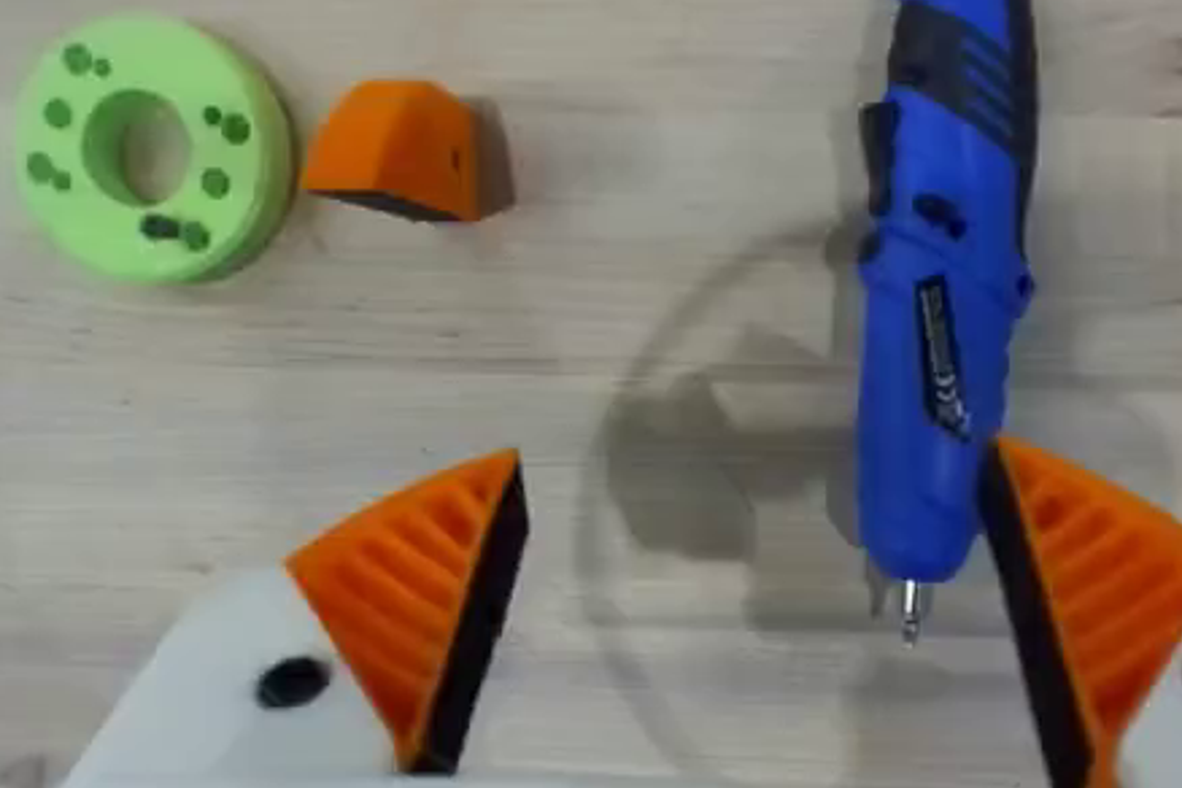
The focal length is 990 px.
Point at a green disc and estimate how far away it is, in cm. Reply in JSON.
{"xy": [138, 63], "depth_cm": 32.9}
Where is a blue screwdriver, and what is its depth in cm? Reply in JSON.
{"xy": [948, 130], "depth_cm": 29.8}
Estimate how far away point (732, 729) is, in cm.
36.1
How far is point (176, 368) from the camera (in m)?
0.36
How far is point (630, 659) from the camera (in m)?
0.36
